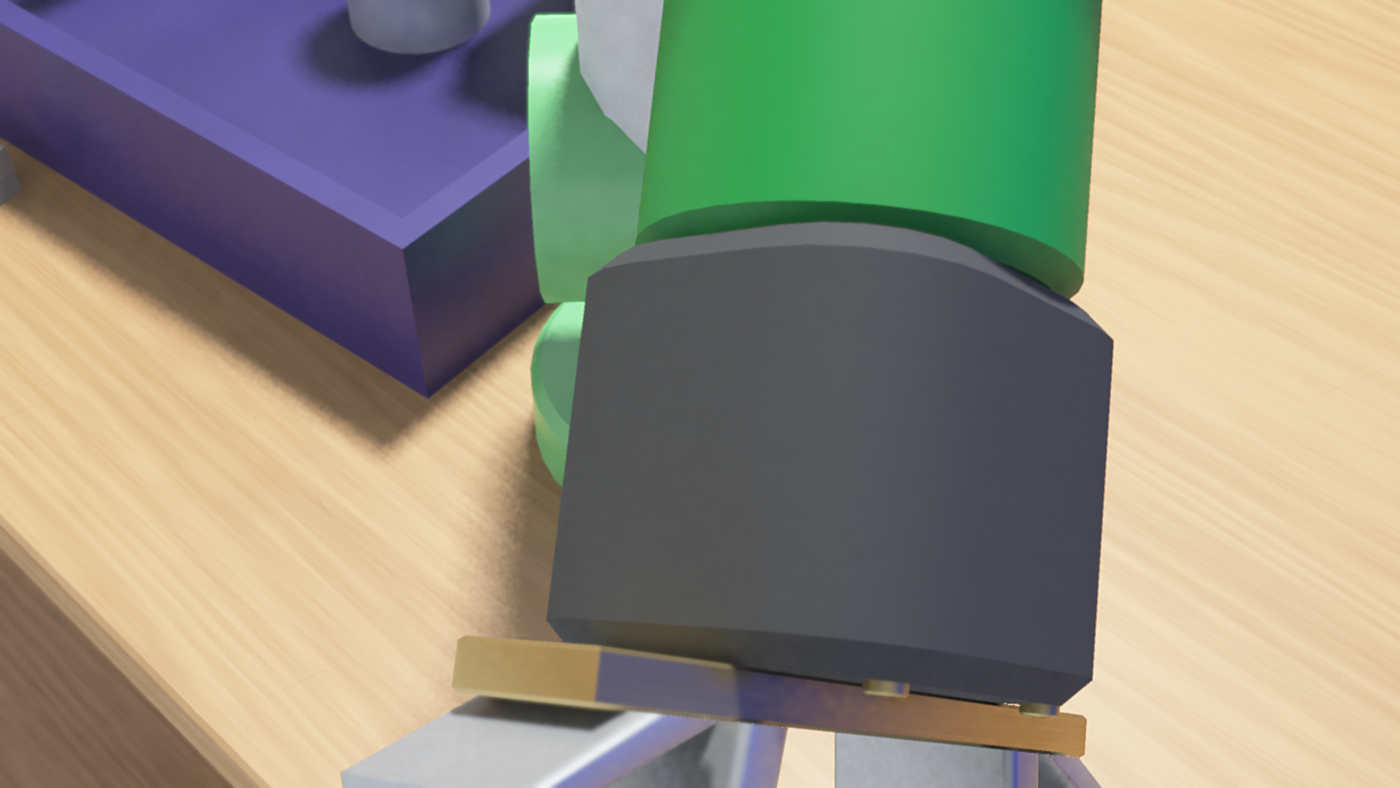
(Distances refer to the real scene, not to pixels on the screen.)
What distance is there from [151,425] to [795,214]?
498 mm

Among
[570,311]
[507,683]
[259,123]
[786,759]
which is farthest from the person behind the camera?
[259,123]

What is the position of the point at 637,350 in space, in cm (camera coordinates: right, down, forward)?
(-0.7, -0.5, 20.0)

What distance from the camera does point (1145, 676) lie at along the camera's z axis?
562mm

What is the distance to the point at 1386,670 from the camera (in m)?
0.563

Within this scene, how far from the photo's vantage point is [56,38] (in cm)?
68.9

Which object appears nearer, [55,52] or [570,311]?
[570,311]

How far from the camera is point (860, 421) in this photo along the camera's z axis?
0.602 feet

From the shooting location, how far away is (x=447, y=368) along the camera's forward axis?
0.652 meters

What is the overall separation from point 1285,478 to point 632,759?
0.505 meters

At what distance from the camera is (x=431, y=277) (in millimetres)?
618

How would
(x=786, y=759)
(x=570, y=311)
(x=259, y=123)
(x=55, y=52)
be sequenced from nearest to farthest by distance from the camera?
1. (x=786, y=759)
2. (x=570, y=311)
3. (x=55, y=52)
4. (x=259, y=123)

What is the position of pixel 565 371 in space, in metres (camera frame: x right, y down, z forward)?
(-0.048, -0.008, 0.613)

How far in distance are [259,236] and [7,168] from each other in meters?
0.147

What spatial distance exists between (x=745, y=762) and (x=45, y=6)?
766 millimetres

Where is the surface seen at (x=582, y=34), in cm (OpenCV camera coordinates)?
(-3.4, -10.4, 49.8)

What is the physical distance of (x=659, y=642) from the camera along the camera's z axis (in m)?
0.191

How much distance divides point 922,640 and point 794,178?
5.4cm

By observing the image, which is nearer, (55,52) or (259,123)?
(55,52)

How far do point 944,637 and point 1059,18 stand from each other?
0.077m

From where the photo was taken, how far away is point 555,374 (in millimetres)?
612

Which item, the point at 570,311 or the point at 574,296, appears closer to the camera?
the point at 574,296

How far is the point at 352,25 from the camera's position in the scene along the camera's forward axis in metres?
0.818
